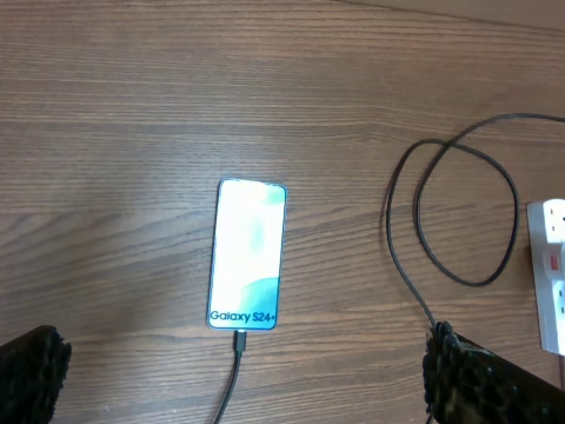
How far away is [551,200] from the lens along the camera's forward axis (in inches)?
21.50

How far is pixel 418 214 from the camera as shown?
0.497 meters

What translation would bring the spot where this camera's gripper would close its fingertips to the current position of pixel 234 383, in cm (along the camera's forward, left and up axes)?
(30.9, 4.2, -14.9)

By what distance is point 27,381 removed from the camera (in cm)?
7.7

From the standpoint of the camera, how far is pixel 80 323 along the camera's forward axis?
0.355 metres

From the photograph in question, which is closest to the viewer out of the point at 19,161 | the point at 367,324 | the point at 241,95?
the point at 19,161

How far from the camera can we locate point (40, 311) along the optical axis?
1.127 ft

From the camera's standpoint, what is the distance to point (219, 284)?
1.306 ft

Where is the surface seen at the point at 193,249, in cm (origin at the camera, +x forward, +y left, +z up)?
(39.8, 9.4, -3.9)

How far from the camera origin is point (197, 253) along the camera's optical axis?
0.399 metres

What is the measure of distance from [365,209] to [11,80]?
1.323 feet

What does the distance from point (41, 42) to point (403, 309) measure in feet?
1.634

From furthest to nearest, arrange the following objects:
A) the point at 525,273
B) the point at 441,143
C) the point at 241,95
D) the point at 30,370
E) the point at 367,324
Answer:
the point at 525,273 → the point at 441,143 → the point at 367,324 → the point at 241,95 → the point at 30,370

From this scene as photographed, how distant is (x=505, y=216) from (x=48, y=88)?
1.919ft

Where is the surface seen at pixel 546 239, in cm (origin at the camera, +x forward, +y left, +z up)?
(53.9, -35.2, -3.7)

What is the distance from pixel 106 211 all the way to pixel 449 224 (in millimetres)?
419

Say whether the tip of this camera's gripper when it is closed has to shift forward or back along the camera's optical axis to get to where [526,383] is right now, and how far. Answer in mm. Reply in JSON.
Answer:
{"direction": "back", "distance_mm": 24}

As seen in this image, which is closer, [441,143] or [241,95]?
[241,95]

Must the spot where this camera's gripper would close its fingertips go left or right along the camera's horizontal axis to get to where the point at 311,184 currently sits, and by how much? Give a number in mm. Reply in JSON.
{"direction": "right", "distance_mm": 42}

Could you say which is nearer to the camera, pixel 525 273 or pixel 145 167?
pixel 145 167

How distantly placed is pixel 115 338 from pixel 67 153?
0.622ft

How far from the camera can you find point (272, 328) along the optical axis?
41.3cm

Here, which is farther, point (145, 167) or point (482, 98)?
point (482, 98)

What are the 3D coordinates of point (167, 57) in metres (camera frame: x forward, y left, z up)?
(0.403, 0.124, 0.167)

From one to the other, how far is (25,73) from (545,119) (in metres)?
0.679

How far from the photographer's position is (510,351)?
53.7cm

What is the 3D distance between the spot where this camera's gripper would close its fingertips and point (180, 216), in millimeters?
318
